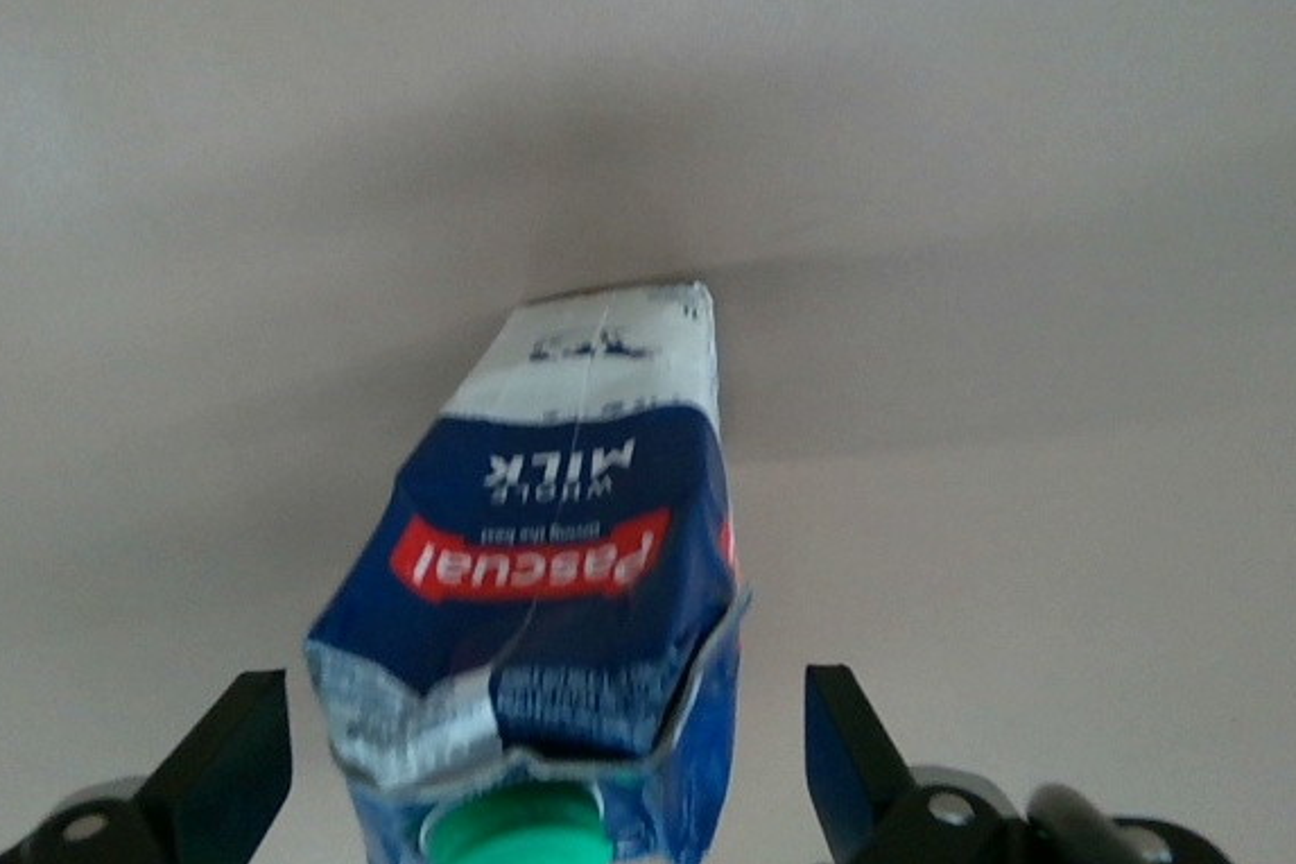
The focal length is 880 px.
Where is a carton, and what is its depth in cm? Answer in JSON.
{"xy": [555, 564], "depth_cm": 16.6}
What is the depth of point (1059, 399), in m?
0.322
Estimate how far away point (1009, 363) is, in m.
0.319
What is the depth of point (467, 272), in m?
0.324
